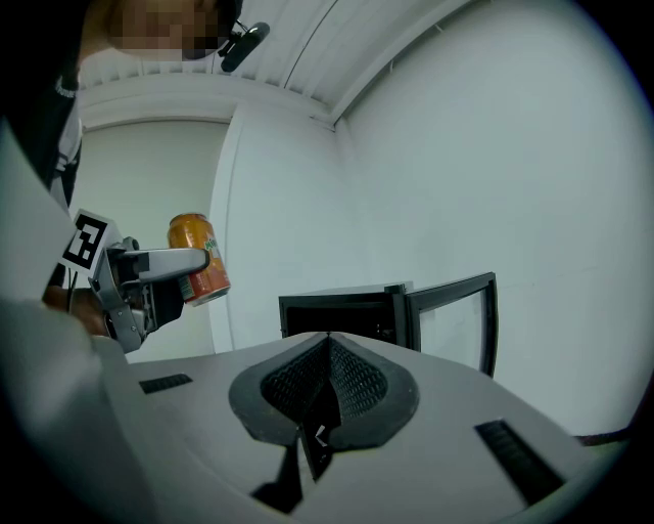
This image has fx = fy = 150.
The distance from the camera to the can at (x=190, y=232) comes out to 165 millimeters.
Measured in 3D, the distance from the can at (x=190, y=232) to the surface at (x=311, y=214) is 962 millimeters.
The surface at (x=374, y=248) and the surface at (x=434, y=177) sit about 641 millimeters from each other.
The estimated depth of the surface at (x=355, y=268) from the camera is 1195 millimeters.
The z-distance from the camera to the surface at (x=434, y=177) is 770 millimeters.
The real-world distance between the surface at (x=220, y=232) and the surface at (x=355, y=268) is approximately 951 millimeters.
